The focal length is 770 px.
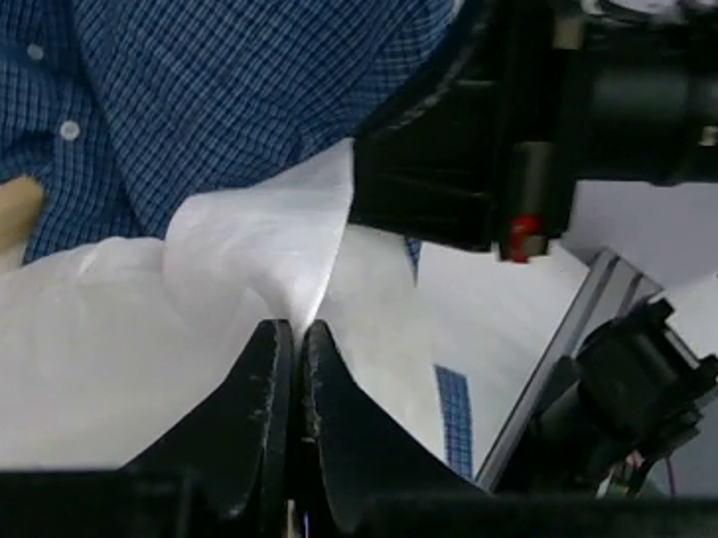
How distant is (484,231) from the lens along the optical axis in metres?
0.29

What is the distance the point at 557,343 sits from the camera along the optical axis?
2.349 feet

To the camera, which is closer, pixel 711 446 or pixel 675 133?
pixel 675 133

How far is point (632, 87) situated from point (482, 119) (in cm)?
4.9

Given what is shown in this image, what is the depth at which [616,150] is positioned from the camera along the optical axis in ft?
0.87

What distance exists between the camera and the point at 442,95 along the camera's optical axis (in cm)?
26.6

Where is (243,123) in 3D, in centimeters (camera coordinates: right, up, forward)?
(-6.9, 8.7, 45.0)

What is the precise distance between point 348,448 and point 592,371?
485mm

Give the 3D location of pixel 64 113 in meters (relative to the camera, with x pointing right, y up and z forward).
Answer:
(-0.204, 0.108, 0.513)

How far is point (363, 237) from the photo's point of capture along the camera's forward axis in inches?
12.05

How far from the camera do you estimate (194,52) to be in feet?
1.41

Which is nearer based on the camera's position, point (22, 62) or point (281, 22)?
point (281, 22)

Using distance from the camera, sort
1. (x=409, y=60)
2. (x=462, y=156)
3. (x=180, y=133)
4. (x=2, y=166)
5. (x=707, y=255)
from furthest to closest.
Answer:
(x=707, y=255), (x=2, y=166), (x=180, y=133), (x=409, y=60), (x=462, y=156)

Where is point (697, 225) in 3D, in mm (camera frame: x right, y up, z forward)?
(343, 45, 814)

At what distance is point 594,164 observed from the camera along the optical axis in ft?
0.89

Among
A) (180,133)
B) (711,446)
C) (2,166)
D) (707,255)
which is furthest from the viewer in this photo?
(707,255)

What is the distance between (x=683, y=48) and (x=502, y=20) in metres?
0.06

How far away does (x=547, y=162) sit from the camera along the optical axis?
0.26 meters

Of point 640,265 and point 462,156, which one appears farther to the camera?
point 640,265

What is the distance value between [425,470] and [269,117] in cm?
39.8

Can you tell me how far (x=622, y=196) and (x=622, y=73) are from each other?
23.98 inches

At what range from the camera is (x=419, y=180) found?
0.943 feet

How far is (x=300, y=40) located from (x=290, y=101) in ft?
0.14
